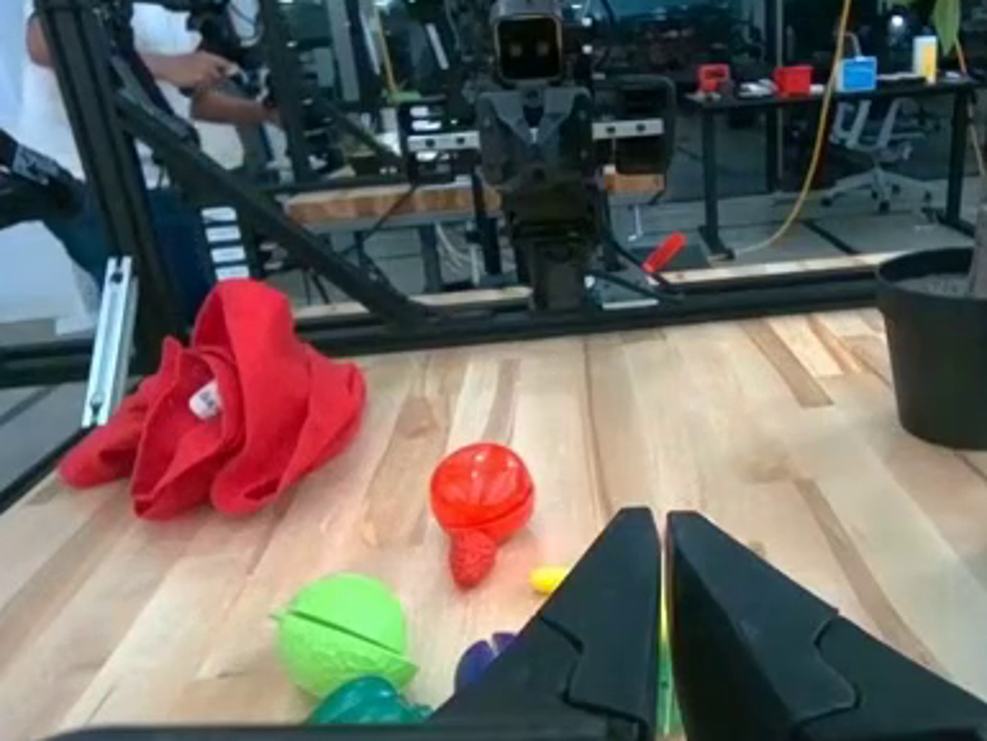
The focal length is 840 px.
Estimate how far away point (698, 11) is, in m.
4.05
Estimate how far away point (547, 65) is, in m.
0.56
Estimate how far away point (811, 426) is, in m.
0.54
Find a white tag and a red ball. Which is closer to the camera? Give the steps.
White tag: at (203, 403), depth ≈ 49.2 cm
Red ball: at (483, 491), depth ≈ 42.6 cm
Comparison: 42.6 < 49.2
Closer to the camera: red ball
